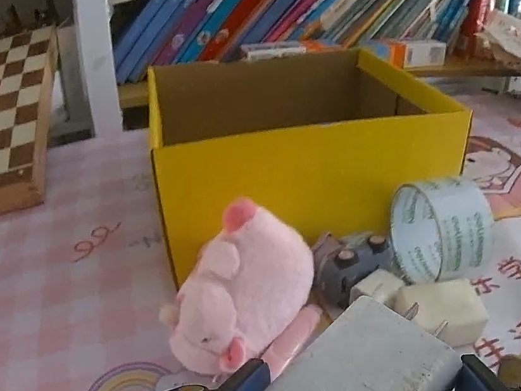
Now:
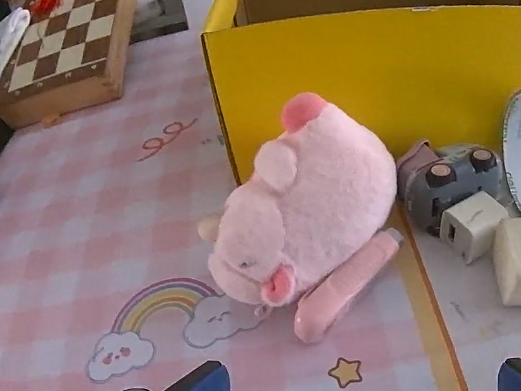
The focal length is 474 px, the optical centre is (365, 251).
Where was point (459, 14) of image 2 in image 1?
[354, 128]
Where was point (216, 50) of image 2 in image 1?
[161, 164]
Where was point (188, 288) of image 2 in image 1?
[145, 369]
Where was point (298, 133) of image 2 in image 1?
[238, 231]
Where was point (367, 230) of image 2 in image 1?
[297, 305]
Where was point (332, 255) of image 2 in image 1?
[272, 327]
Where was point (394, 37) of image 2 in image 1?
[303, 149]
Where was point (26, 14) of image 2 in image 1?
out of view
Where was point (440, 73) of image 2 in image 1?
[339, 176]
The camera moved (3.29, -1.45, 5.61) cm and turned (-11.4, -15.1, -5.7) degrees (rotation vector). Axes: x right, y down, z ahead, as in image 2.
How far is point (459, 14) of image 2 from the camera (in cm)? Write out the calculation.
Same point in image 1: (354, 128)
Lens distortion: too large to triangulate
Depth by eye ≈ 22.7 cm
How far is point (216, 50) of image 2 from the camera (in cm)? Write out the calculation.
Same point in image 1: (161, 164)
Lens distortion: too large to triangulate
Depth by eye ≈ 22.1 cm
